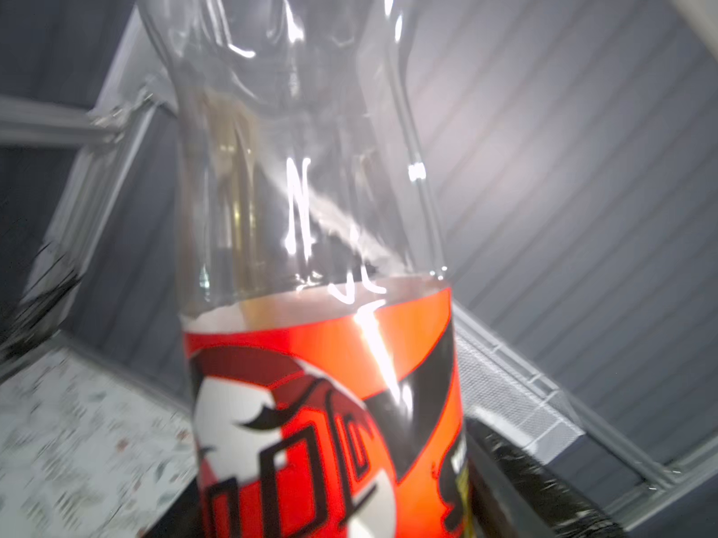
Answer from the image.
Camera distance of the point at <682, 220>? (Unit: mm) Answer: 495
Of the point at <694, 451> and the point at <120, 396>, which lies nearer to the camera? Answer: point at <120, 396>
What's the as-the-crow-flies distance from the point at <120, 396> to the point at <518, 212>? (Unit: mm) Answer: 727
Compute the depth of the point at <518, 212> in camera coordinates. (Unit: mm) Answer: 492
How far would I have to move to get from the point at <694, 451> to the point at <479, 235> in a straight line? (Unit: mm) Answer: 660
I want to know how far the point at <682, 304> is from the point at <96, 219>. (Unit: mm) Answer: 1002
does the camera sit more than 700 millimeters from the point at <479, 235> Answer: no
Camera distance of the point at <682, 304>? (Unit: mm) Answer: 545
